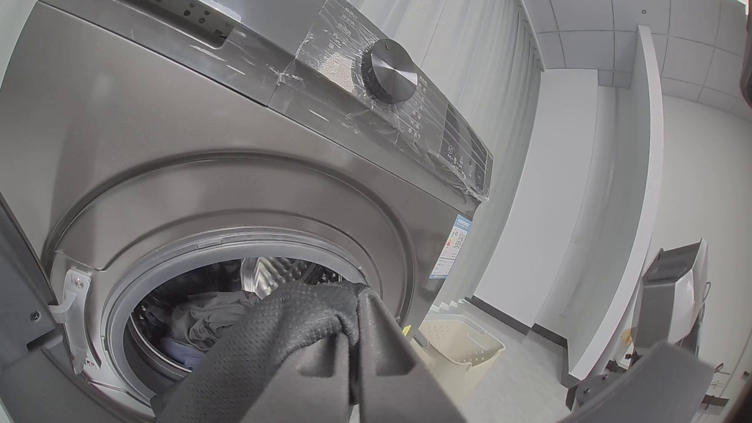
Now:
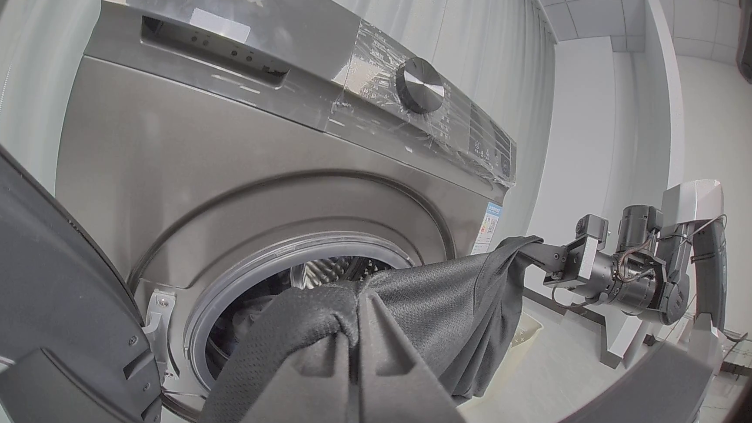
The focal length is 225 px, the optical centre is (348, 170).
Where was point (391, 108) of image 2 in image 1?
[352, 90]
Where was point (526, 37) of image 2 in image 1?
[514, 60]
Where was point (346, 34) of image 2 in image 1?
[311, 2]
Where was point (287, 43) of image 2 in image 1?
[238, 0]
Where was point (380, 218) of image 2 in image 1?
[329, 218]
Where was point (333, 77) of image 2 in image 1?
[286, 45]
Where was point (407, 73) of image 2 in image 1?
[376, 55]
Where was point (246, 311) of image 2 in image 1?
[187, 306]
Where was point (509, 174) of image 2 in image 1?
[482, 186]
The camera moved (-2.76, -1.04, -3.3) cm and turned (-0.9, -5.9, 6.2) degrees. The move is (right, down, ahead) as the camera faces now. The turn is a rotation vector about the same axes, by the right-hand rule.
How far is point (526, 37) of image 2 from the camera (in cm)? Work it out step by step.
In image 1: (514, 60)
Lens distortion: too large to triangulate
Estimated depth ≈ 144.9 cm
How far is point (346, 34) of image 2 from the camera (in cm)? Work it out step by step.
In image 1: (311, 2)
Lens distortion: too large to triangulate
Estimated depth ≈ 19.0 cm
